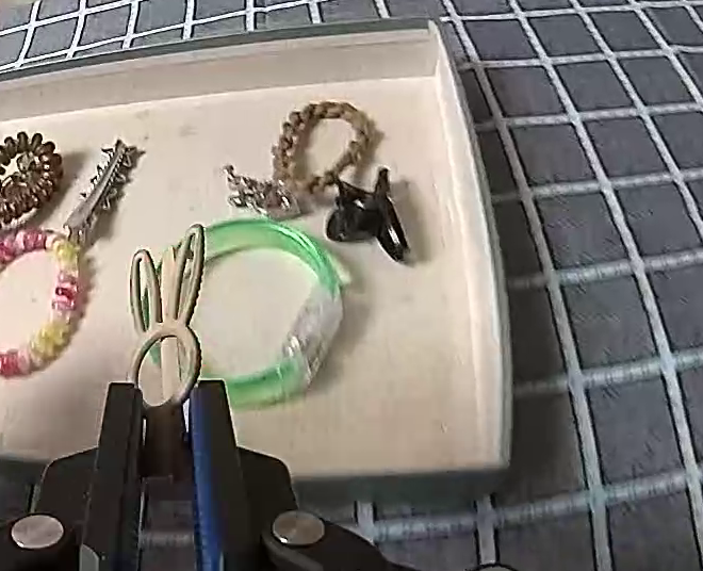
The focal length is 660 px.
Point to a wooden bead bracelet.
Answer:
(327, 142)

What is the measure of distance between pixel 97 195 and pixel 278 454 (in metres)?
0.145

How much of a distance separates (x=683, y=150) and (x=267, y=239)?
0.203 m

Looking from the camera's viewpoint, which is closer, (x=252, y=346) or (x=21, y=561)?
(x=21, y=561)

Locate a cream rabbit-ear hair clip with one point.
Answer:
(167, 307)

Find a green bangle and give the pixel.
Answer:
(290, 312)

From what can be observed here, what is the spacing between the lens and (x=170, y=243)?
0.267 meters

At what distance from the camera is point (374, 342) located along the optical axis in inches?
9.44

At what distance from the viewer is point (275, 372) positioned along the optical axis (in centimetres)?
22.1

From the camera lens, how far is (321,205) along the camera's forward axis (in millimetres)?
274

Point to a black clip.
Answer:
(370, 211)

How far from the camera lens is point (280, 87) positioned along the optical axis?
32.0cm

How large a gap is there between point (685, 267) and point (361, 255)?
138 mm

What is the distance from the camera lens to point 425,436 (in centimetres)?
22.0

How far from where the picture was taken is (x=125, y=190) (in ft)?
0.943

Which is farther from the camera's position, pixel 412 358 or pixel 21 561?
pixel 412 358

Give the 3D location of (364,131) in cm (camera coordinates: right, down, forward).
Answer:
(0.7, -6.8, 29.0)

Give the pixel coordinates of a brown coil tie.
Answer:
[18,179]

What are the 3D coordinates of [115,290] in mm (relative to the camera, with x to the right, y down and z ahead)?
(-96, 2, 257)

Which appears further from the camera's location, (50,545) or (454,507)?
(454,507)

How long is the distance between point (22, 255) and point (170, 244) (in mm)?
73

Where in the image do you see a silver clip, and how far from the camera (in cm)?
(109,184), 28.3 cm

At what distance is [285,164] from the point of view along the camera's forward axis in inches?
11.11
